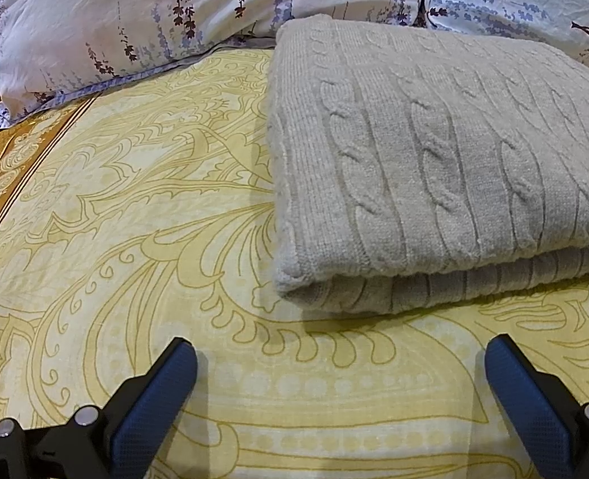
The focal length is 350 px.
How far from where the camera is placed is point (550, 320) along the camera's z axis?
0.105 metres

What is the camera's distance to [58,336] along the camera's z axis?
126mm

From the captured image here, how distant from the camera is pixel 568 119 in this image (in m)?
0.119

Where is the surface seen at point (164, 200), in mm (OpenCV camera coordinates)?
(-69, -21, 173)

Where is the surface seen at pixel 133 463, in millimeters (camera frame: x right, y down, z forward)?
(-41, 52, 64)

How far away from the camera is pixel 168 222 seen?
0.530 ft

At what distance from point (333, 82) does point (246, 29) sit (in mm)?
220

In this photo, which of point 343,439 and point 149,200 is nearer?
point 343,439

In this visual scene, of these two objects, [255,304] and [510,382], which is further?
[255,304]

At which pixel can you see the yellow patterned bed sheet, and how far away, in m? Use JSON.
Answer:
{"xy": [176, 228], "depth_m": 0.159}

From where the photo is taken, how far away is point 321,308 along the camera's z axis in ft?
0.354

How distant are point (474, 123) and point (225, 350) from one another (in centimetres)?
11.8

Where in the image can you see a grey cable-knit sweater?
[469,171]

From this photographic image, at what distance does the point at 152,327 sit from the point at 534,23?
389 mm

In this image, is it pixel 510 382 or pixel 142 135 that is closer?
pixel 510 382

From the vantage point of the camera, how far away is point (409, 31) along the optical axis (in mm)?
172

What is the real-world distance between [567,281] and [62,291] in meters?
0.234

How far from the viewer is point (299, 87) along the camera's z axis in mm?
131

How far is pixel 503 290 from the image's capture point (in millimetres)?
112
